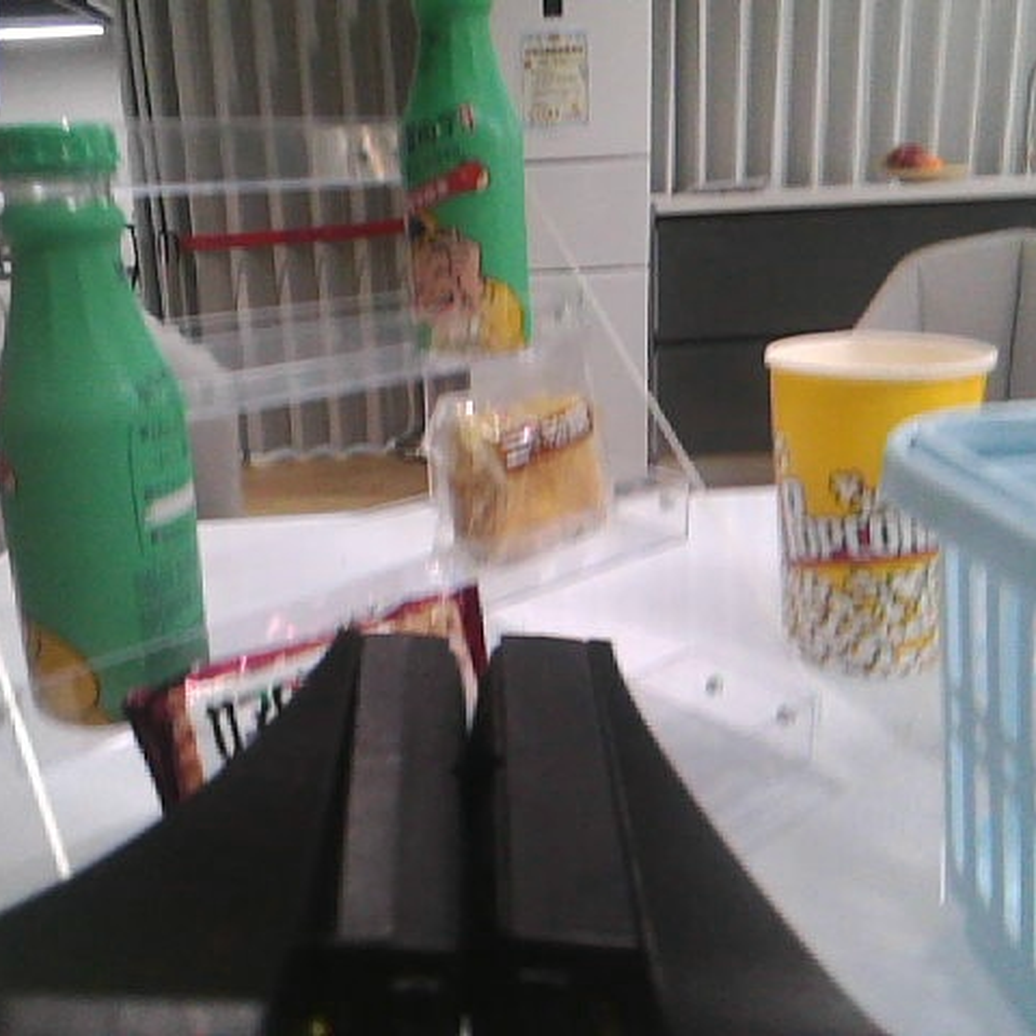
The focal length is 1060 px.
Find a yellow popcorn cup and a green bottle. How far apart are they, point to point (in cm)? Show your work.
Yellow popcorn cup: at (857, 560), depth: about 58.6 cm
Green bottle: at (87, 409), depth: about 35.3 cm
Offset across the image: about 34.7 cm
Depth offset = 58.6 - 35.3 = 23.3 cm
Distance = sqrt(offset across the image^2 + depth offset^2) = sqrt(34.7^2 + 23.3^2) = 41.8 cm
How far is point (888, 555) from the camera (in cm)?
58.0
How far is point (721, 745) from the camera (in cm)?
54.3
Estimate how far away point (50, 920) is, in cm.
6.5
